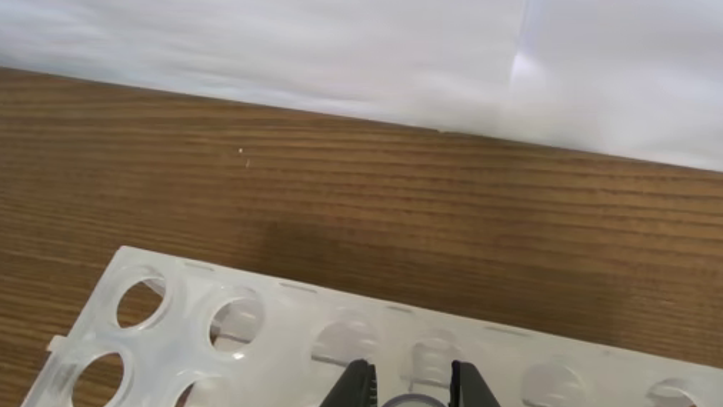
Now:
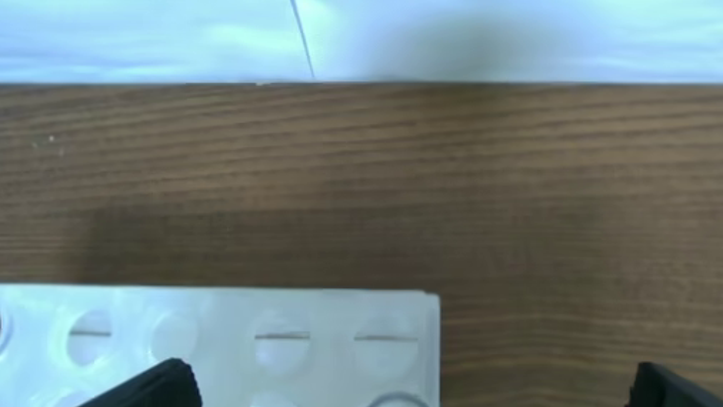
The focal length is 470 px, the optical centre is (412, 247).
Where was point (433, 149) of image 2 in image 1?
[613, 220]
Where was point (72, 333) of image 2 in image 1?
[318, 334]
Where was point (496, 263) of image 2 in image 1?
[680, 350]
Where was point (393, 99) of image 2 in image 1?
[573, 165]
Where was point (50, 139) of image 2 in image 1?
[239, 151]
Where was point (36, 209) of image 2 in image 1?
[215, 212]
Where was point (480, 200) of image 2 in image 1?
[663, 280]
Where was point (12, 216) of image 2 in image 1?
[192, 215]
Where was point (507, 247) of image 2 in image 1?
[693, 335]
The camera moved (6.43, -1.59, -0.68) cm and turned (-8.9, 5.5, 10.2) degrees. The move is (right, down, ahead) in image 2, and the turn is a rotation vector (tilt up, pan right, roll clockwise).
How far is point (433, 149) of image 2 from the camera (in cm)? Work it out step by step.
Same point in image 1: (613, 220)
Lens distortion: small
Without the rotation = (613, 220) rotated by (8.9, -5.5, -10.2) degrees = (552, 117)
Parallax in x = 552 − 433 = 119 px
Pixels from centre = 552 − 412 = 140 px
Depth = (focal length × move right − pixels from centre × move ahead) ÷ parallax = (470 × 6.43 − 140 × (-0.68)) ÷ 119 = (3022.1 − (-95.2)) ÷ 119 = 3117.3 ÷ 119 = 26.2 cm
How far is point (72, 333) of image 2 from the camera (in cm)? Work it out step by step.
Same point in image 1: (318, 334)
Lens distortion: small
Without the rotation = (318, 334) rotated by (8.9, -5.5, -10.2) degrees = (283, 281)
Parallax in x = 283 − 72 = 211 px
Pixels from centre = 283 − 412 = -129 px
Depth = (focal length × move right − pixels from centre × move ahead) ÷ parallax = (470 × 6.43 − (-129) × (-0.68)) ÷ 211 = (3022.1 − 87.72) ÷ 211 = 2934.38 ÷ 211 = 13.9 cm
